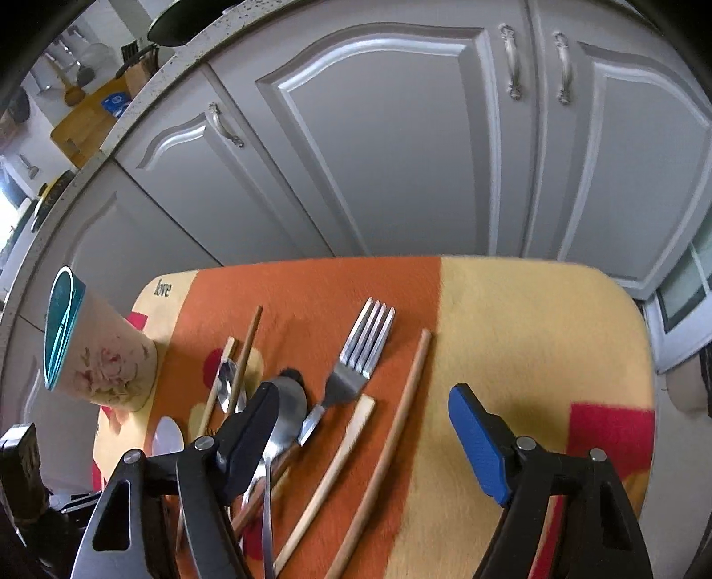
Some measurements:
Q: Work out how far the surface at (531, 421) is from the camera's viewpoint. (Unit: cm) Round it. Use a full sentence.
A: The surface at (531, 421) has a depth from the camera of 12 centimeters.
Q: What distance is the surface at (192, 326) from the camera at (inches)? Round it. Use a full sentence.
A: The distance from the camera to the surface at (192, 326) is 9 inches.
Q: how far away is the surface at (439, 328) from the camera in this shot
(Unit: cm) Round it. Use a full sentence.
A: In camera coordinates, the surface at (439, 328) has a depth of 16 centimeters.
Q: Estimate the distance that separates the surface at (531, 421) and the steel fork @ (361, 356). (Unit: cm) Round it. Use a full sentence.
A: From the surface at (531, 421) to the steel fork @ (361, 356) it is 11 centimeters.
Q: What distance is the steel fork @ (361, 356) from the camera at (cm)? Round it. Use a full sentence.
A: The camera is separated from the steel fork @ (361, 356) by 16 centimeters.
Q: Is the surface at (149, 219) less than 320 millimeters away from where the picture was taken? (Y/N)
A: N
